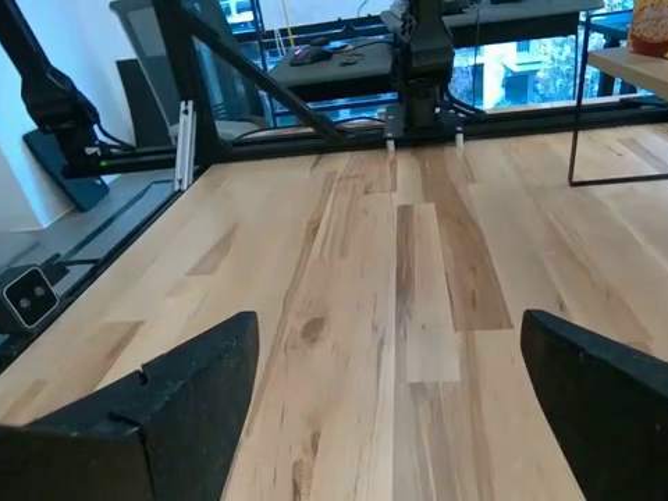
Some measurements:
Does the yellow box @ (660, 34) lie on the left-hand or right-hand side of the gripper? Right
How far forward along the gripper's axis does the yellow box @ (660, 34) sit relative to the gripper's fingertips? 0.327 meters
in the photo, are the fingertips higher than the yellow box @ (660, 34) No
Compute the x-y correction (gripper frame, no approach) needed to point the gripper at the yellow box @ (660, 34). Right by 0.251 meters; up by 0.095 meters
